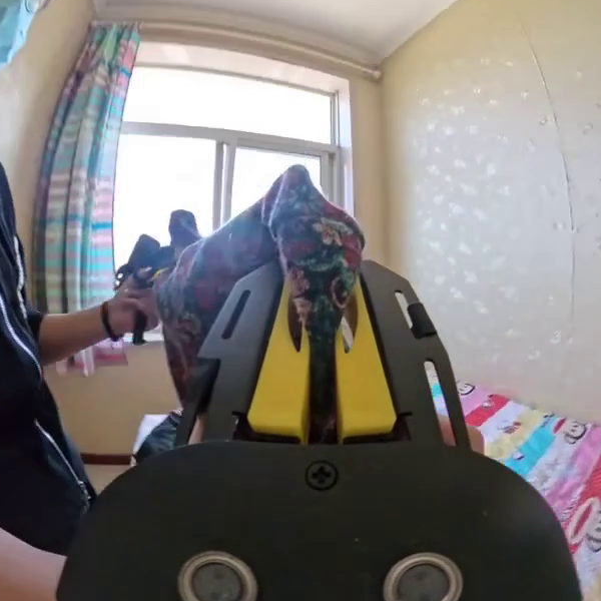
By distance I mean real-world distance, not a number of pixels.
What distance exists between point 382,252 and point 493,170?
0.92m

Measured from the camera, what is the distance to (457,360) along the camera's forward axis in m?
1.34

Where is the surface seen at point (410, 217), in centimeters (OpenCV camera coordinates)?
(68.2, -50.1, 159.3)

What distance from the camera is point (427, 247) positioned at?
58.47 inches

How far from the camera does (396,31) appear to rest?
1.26 metres

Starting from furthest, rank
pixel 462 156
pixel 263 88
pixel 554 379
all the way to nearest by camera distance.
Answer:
pixel 263 88
pixel 462 156
pixel 554 379

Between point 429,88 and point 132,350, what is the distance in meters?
2.31

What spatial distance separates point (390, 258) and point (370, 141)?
2.780 ft

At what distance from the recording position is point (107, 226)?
1.20 metres

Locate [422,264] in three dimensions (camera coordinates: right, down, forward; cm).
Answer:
(71.7, -19.6, 153.7)

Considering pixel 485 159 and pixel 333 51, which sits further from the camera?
pixel 333 51

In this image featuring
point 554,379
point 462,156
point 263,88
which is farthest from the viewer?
point 263,88

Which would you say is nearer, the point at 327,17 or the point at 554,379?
the point at 554,379

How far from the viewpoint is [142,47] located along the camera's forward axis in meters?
1.11

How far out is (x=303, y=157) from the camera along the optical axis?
5.866ft

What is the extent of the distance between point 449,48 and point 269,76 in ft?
4.08

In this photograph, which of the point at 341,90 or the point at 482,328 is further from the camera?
the point at 341,90

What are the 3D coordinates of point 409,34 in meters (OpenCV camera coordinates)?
(0.739, -1.822, 1.265)

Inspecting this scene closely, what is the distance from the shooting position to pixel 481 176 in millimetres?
1075

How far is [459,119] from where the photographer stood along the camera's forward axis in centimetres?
111.0

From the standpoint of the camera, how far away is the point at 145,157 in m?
1.41

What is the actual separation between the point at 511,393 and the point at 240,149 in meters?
2.06

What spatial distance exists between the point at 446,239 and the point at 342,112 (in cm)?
123.6
